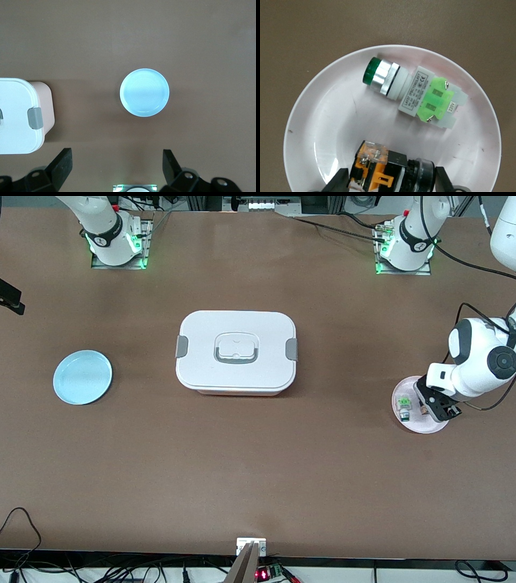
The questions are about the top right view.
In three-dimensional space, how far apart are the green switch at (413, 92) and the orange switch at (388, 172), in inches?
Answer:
2.5
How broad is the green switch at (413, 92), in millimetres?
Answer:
36
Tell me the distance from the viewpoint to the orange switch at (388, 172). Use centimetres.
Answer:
12.7
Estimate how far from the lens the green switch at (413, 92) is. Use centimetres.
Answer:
13.0
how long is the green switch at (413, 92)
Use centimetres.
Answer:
7.9
